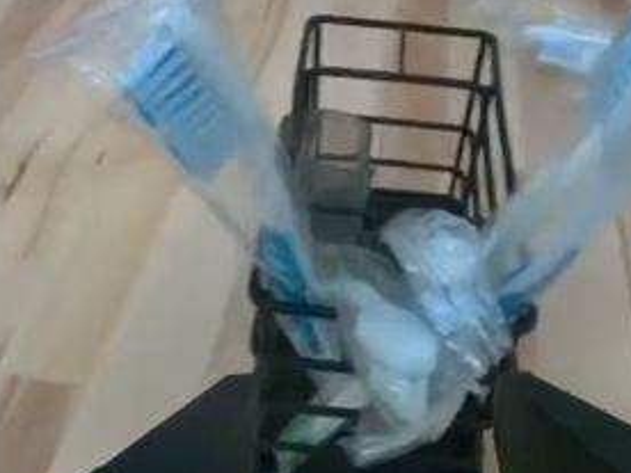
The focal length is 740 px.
Straight-line distance, the spot at (277, 435) to the spot at (49, 314) in centimetres? Leave out the unit.
Answer:
12.9
what is distance of the spot at (277, 435) to the camera
[centimetres] Leave out the unit.
Answer:
23.6
How much larger is the depth of the spot at (69, 467) than that of the spot at (474, 337) in centimetres? Leave out the unit.
Answer:
8.1
The spot at (110, 149) — depth in centimetres? Leave out the unit.
Answer:
39.5
Looking at this photo, what's the depth of the spot at (465, 14) in centimetres? Leave out the unit.
Answer:
52.2
